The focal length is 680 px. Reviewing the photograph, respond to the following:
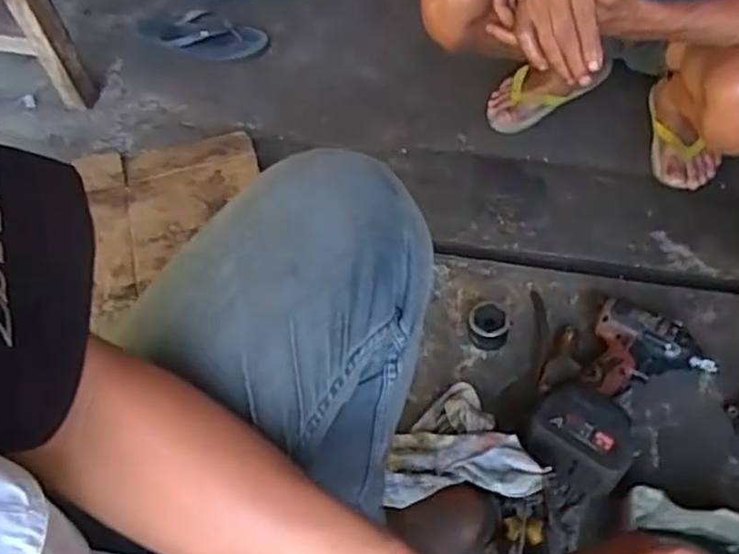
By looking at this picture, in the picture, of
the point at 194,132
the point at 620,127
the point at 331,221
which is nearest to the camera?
the point at 331,221

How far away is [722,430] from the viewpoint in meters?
0.821

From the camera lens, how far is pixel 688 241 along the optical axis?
0.981 meters

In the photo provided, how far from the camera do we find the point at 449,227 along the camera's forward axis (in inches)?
41.14

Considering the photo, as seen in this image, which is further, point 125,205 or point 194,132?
point 194,132

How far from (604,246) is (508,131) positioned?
355 mm

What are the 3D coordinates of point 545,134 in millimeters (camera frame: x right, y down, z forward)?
(322, -260, 1238)

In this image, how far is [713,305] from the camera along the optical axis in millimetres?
906

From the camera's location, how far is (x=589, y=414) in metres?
0.750

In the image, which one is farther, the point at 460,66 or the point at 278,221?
the point at 460,66

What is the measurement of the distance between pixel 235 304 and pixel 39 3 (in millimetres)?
1080

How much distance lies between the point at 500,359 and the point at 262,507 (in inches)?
23.67

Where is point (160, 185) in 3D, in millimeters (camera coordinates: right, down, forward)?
(-351, -154, 1178)

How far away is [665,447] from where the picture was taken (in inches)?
32.21

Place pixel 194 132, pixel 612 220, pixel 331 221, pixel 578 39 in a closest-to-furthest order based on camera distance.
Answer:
pixel 331 221 < pixel 578 39 < pixel 612 220 < pixel 194 132

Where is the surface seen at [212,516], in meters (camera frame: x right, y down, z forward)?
(-0.082, 0.125, 0.357)

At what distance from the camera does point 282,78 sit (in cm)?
145.5

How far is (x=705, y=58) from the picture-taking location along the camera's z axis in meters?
0.829

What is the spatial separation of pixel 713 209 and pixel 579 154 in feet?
0.793

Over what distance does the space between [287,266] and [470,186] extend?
2.454 ft

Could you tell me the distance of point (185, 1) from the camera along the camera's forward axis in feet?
5.357

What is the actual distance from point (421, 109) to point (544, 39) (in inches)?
23.82

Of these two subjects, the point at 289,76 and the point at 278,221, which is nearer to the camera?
the point at 278,221
